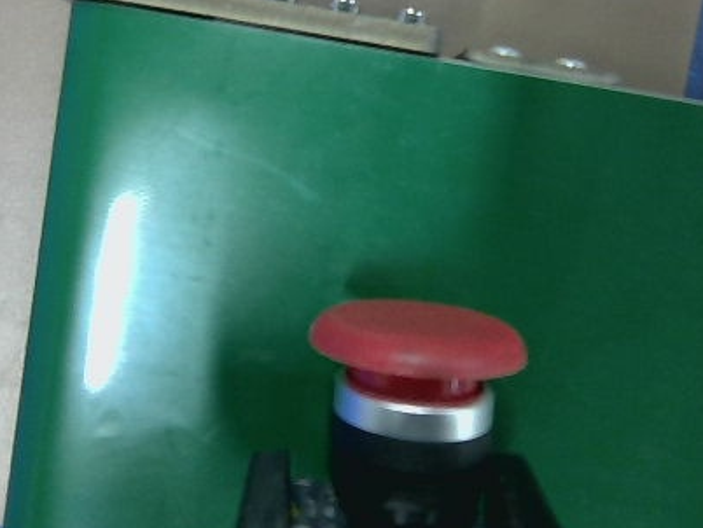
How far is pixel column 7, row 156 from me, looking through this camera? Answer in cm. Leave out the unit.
23.9

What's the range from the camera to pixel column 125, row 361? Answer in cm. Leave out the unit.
18.0

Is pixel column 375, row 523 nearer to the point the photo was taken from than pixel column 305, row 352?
yep

